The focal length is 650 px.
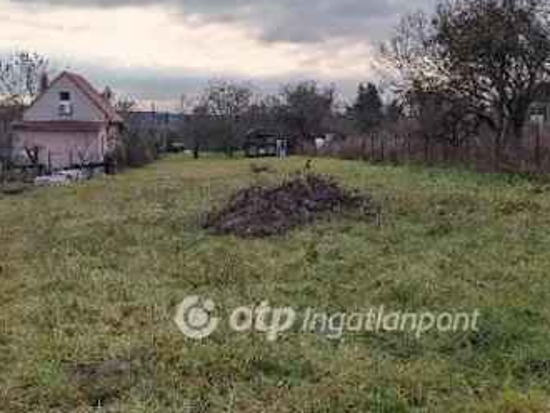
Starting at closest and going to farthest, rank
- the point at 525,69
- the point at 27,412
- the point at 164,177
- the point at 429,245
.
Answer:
the point at 27,412
the point at 429,245
the point at 525,69
the point at 164,177

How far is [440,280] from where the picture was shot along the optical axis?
538 centimetres

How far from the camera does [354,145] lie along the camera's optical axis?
30992 mm

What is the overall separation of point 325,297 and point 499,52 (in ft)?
53.1

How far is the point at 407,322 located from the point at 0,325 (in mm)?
2869

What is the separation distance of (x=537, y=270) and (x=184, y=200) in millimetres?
8415

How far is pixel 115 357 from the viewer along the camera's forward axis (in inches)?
157

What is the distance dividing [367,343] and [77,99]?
108ft

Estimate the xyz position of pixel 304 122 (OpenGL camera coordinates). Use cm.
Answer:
(222, 619, -4675)

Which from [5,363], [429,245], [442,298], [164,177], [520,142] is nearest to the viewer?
[5,363]

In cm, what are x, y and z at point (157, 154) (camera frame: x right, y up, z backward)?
(-701, 328, -3992)

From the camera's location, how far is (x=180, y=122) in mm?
48897

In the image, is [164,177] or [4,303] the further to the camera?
[164,177]

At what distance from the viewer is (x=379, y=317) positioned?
4.63m

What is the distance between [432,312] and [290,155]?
3726 centimetres

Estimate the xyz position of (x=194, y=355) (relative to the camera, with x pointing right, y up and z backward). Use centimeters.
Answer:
(-47, -88, -400)

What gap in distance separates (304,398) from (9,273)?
4322 mm

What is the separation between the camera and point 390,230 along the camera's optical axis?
7962 millimetres

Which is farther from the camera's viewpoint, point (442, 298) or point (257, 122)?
point (257, 122)

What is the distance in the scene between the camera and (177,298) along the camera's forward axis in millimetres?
5332

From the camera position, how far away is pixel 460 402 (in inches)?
125

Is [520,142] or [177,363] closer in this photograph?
[177,363]

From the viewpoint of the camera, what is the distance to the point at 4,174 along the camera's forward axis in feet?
74.3
